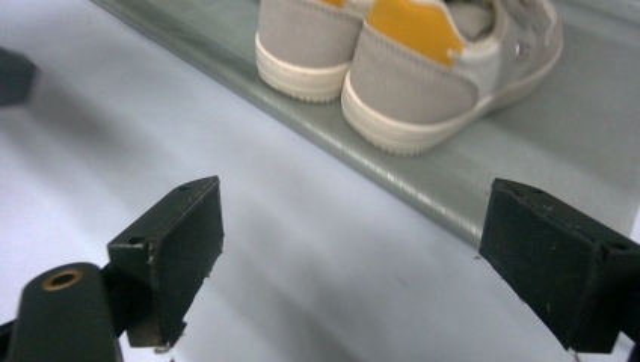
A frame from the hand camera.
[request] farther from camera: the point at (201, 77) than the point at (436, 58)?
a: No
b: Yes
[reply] b
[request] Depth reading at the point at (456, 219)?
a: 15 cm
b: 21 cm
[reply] a
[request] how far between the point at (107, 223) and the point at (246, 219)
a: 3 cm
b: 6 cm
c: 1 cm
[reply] b
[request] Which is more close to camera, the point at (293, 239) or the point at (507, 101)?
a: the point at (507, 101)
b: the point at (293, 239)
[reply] b
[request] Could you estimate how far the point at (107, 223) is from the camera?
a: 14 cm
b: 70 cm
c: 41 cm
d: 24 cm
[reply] a
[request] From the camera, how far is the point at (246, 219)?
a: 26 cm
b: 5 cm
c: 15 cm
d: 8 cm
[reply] c
